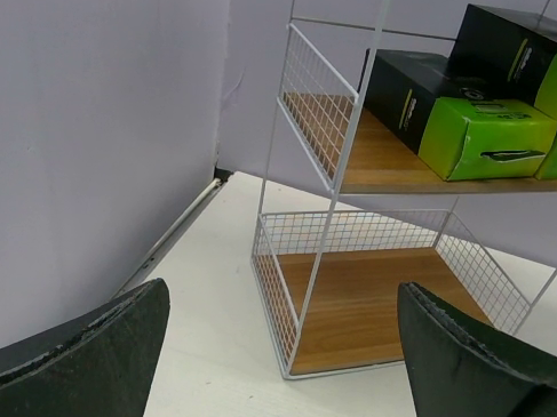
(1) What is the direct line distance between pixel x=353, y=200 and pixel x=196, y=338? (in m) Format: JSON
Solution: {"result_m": 0.392}
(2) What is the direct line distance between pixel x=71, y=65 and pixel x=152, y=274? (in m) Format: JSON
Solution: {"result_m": 0.278}
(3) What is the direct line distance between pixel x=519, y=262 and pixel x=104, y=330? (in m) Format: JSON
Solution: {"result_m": 0.752}
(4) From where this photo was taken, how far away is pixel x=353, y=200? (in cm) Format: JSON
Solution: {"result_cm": 78.2}
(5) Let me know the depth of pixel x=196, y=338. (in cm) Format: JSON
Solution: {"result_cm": 50.4}
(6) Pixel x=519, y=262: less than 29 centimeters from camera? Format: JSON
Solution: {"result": false}
